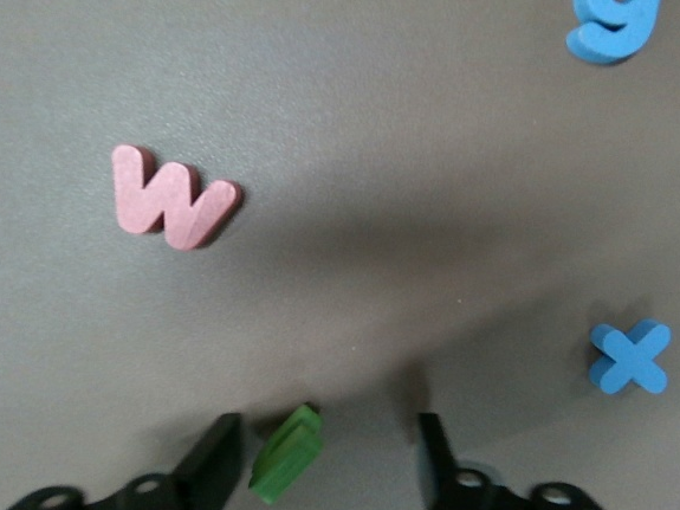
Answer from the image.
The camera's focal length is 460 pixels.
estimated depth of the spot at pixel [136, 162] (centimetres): 13
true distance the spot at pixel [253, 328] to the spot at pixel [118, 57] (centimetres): 9
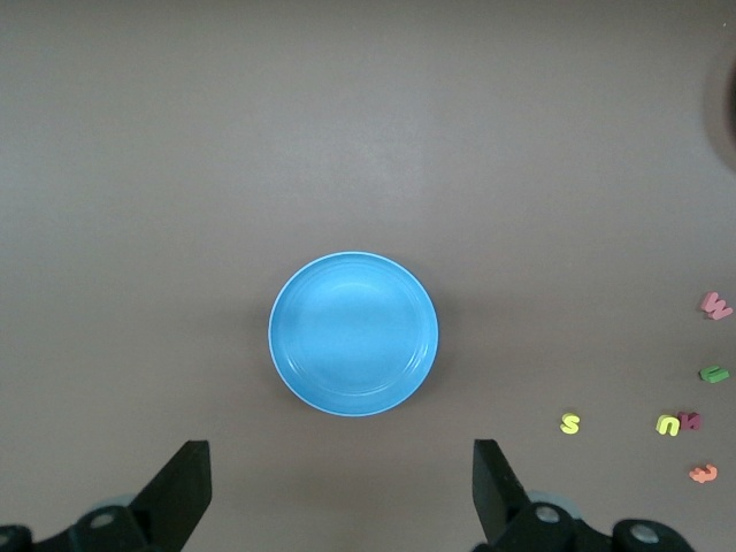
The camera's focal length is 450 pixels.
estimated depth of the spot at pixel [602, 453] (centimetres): 57
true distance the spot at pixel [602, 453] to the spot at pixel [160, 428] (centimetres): 56
